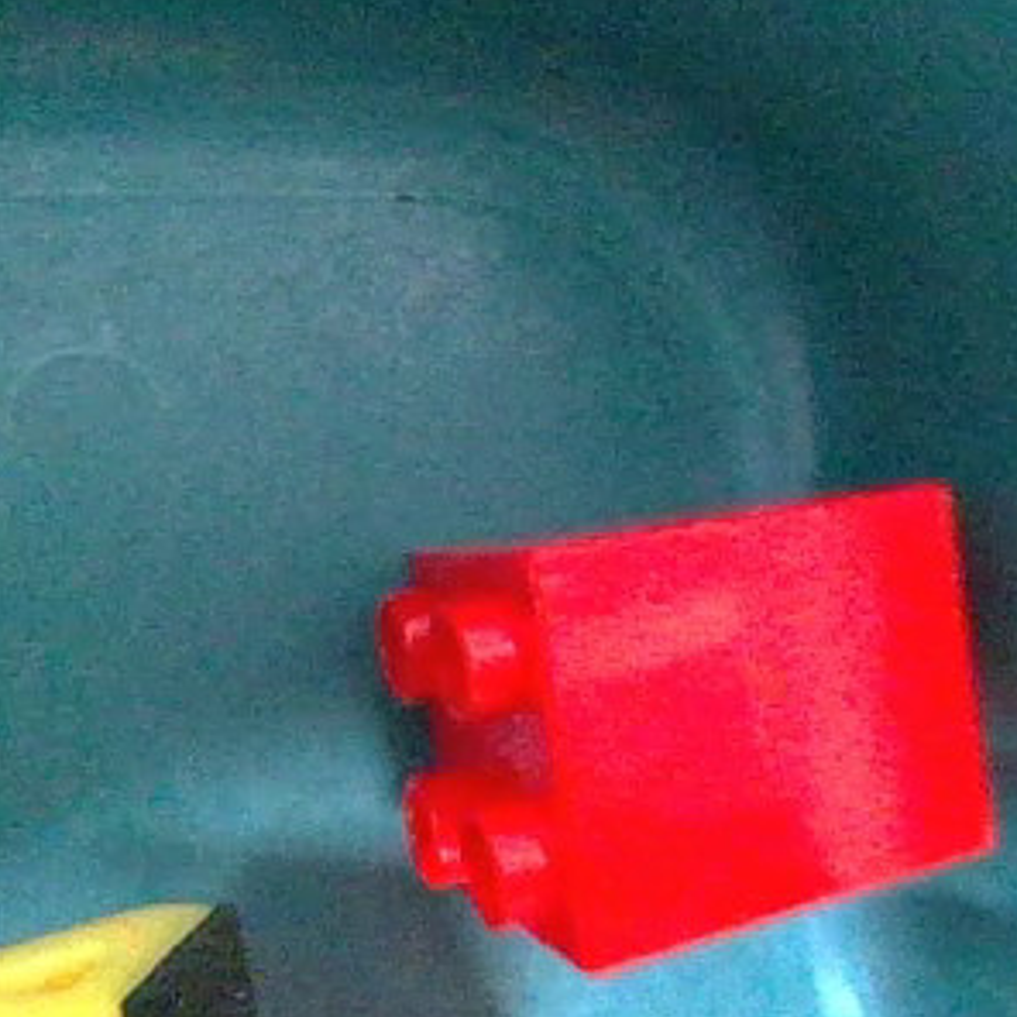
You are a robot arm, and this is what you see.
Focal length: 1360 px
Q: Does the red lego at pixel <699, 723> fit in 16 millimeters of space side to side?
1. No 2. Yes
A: 1.
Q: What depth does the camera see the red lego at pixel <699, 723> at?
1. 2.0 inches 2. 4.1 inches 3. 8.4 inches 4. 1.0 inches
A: 2.
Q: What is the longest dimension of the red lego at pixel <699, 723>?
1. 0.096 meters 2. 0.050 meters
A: 2.
